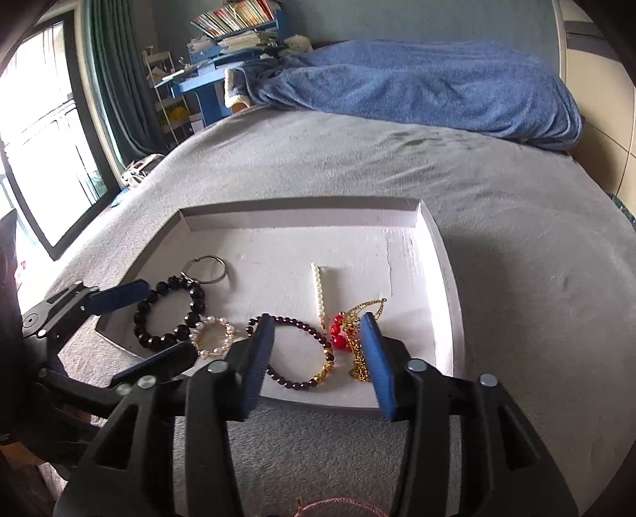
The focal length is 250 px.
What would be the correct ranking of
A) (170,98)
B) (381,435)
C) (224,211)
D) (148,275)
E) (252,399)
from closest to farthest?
(252,399) → (381,435) → (148,275) → (224,211) → (170,98)

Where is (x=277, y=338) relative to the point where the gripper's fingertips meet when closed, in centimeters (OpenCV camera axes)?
(-2.9, 2.2, 4.8)

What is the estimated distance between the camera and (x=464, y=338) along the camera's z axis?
11.9 cm

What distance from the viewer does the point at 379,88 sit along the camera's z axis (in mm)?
644

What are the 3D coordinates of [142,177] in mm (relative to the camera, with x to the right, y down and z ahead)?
(-1077, -524, 1185)

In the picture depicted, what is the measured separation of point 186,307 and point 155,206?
0.280 metres

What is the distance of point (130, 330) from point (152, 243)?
102 millimetres

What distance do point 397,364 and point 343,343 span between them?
0.288 feet

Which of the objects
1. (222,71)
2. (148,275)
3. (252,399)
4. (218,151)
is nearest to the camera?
(252,399)

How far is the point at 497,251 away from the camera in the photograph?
21.3 centimetres

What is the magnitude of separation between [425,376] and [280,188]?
0.331 m

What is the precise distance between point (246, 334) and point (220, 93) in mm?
2055

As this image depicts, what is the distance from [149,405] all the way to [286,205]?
0.226m

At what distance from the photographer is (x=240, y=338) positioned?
0.178 meters

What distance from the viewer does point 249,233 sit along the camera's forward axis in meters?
0.273

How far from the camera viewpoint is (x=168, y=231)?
261 mm

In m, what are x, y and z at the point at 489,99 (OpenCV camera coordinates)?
(0.553, -0.513, 0.499)

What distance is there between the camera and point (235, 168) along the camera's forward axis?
44.0 cm

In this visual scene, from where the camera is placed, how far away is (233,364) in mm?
80

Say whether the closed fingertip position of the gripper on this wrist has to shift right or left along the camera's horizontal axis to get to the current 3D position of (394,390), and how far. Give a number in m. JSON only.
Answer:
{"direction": "right", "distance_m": 0.024}

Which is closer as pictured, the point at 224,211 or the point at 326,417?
the point at 326,417

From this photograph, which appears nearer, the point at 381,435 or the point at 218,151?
the point at 381,435

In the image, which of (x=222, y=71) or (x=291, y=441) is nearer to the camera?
(x=291, y=441)

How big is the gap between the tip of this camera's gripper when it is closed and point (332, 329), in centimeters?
4.3

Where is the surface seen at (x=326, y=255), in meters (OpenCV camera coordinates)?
(0.011, -0.005, 0.232)

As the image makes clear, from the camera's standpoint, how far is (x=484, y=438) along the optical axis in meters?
0.040

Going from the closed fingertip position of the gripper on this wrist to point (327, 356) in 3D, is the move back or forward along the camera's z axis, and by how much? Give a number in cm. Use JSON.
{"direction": "forward", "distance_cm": 2.9}
